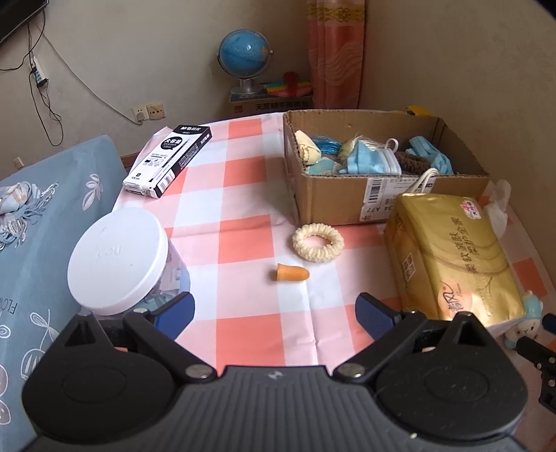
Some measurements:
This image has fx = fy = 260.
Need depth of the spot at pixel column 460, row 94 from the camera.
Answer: about 33.4 cm
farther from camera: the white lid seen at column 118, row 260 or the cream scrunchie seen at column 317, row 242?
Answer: the cream scrunchie
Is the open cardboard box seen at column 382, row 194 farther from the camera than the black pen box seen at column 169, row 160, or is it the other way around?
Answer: the black pen box
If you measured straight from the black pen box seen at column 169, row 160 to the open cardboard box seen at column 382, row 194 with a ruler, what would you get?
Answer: about 28.3 cm
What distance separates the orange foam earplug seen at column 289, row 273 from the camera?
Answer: about 22.3 cm
